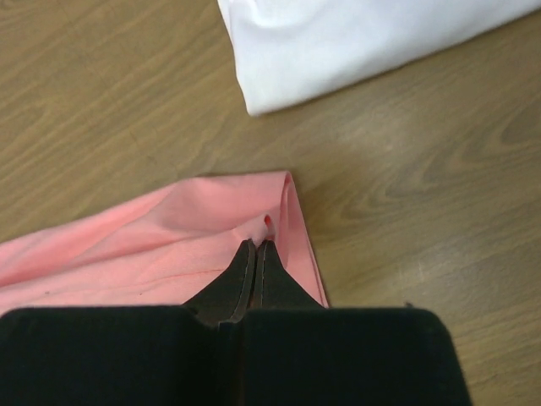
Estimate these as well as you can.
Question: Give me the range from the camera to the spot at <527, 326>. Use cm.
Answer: 18.8

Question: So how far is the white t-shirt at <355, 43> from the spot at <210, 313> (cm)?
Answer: 15.0

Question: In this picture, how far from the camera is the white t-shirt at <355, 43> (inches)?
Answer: 6.5

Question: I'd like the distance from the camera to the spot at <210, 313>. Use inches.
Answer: 2.8

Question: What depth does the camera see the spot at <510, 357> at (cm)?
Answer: 19.1

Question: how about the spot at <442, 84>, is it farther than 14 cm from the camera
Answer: Yes

